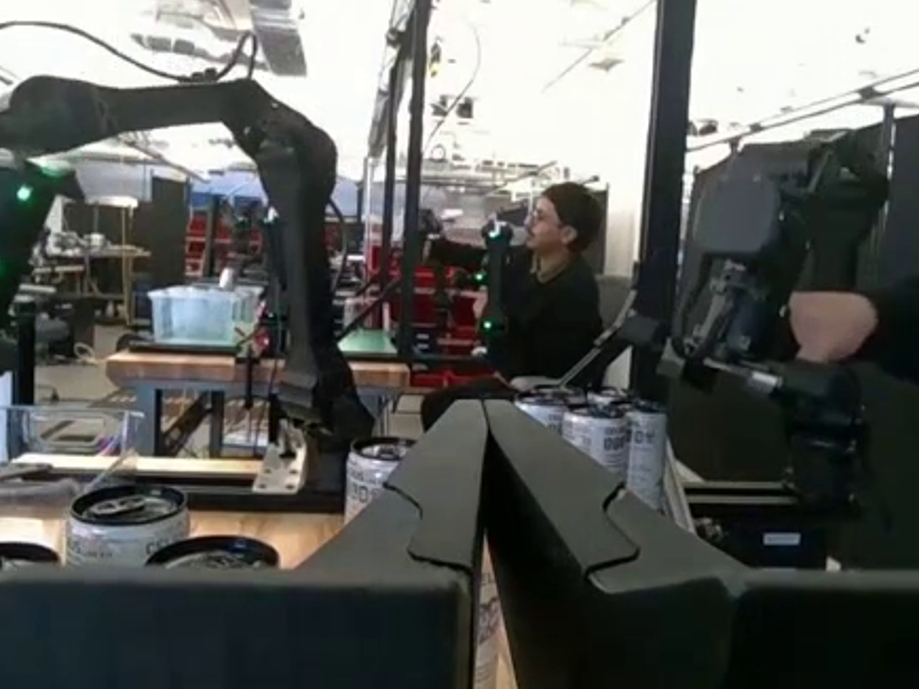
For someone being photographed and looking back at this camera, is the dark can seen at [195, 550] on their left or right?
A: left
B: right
B
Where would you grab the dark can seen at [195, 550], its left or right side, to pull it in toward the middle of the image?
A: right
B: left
A
